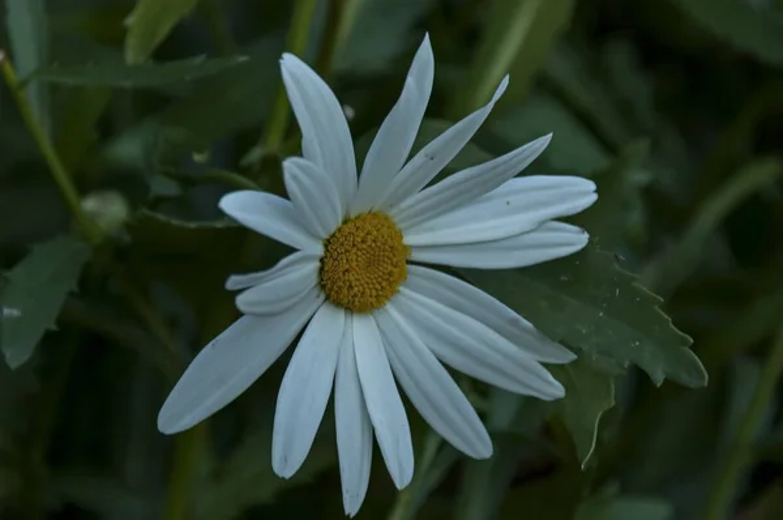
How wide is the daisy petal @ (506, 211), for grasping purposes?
approximately 0.8 cm
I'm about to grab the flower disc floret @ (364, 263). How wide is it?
approximately 1.6 cm
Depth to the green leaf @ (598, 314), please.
approximately 24.5 cm
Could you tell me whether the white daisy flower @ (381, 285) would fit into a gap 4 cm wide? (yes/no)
no
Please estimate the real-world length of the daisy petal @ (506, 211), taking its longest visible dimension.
approximately 3.0 cm
